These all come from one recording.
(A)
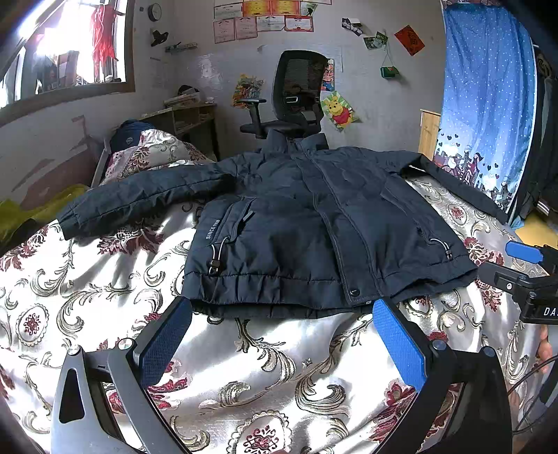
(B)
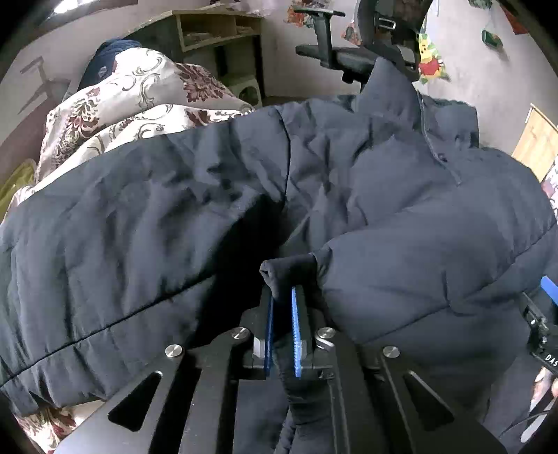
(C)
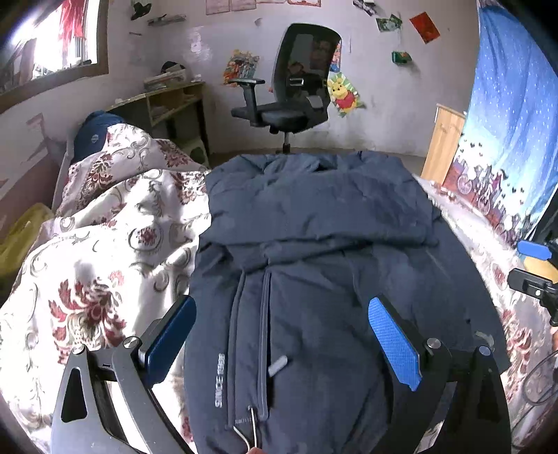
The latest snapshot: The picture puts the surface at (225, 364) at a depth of 16 cm.
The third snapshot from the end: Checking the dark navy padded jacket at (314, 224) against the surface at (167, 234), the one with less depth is the dark navy padded jacket at (314, 224).
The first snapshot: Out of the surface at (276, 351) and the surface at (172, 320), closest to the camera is the surface at (172, 320).
